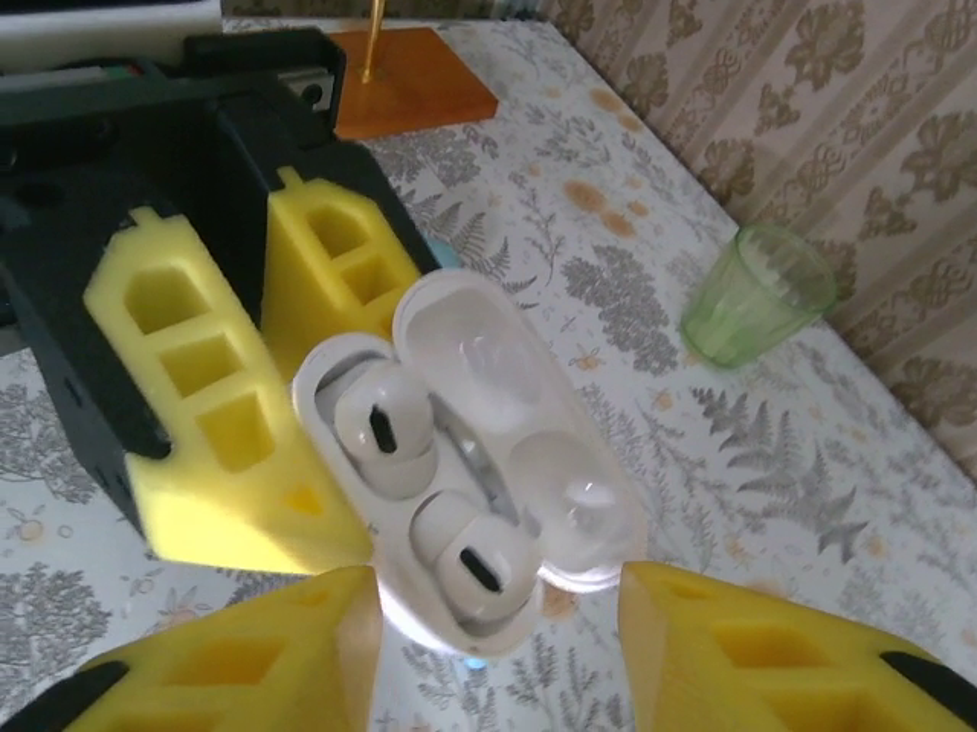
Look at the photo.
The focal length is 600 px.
[request] Of the lid @ column 463, row 336 and the earbud @ column 483, row 560, which would the gripper's fingertips have to travel a shorter distance to reach?
[reply] the earbud
[request] relative to the earbud @ column 483, row 560, is the charging case @ column 521, row 446 down or up in the photo
[reply] up
